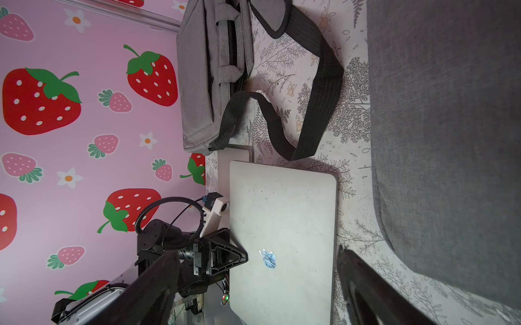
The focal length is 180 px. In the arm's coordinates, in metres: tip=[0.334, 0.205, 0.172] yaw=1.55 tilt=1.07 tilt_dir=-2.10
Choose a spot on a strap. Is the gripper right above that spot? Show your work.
Strap: at (302, 29)
Going straight down, the gripper lands at: (385, 218)
Gap right in the picture ≈ -0.116 m
Gap up in the picture ≈ 0.224 m
Picture right, in the arm's axes = (cos(yaw), sin(yaw)) = (cos(1.55), sin(1.55)) = (0.021, 1.000)
Picture up, in the arm's axes = (-sin(yaw), cos(yaw)) = (-1.000, 0.021)
Move = gap right × picture right + gap up × picture up = -0.116 × (0.021, 1.000) + 0.224 × (-1.000, 0.021) = (-0.226, -0.111) m
Target = tip + move = (0.334, 0.205) + (-0.226, -0.111) = (0.108, 0.094) m
Distance to move = √((-0.226)² + (-0.111)²) = 0.252 m
Lined up (within 0.02 m)? 0.252 ≥ 0.02, so no
